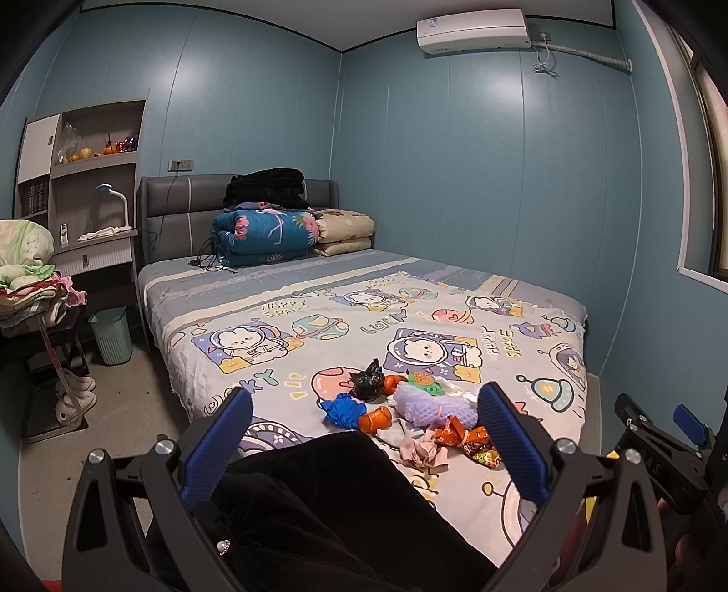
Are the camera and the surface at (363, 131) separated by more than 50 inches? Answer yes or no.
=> yes
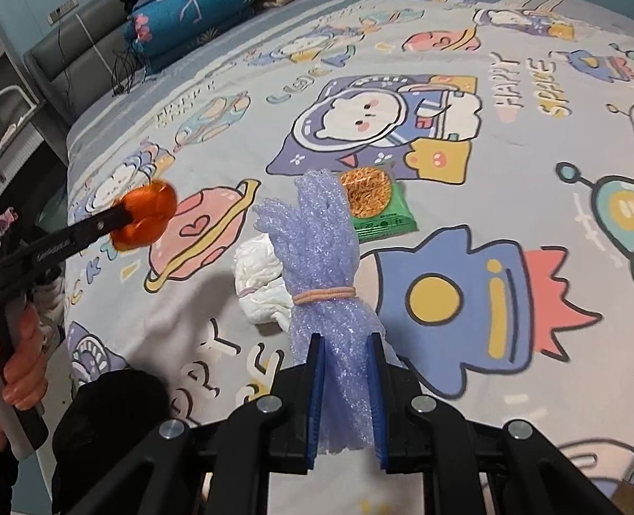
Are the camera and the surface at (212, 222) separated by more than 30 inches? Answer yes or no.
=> no
